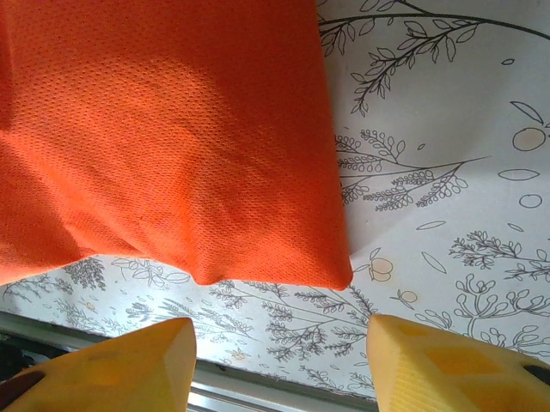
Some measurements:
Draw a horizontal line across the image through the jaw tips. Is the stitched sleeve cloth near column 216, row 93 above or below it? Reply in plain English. The stitched sleeve cloth near column 216, row 93 appears above the jaw tips in the image.
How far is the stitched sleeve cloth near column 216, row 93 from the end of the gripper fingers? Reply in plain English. 7.5 centimetres away.
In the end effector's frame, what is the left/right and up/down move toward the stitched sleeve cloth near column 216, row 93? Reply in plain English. Go 2.0 centimetres to the left and 5.9 centimetres up.
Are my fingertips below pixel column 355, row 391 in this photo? No.
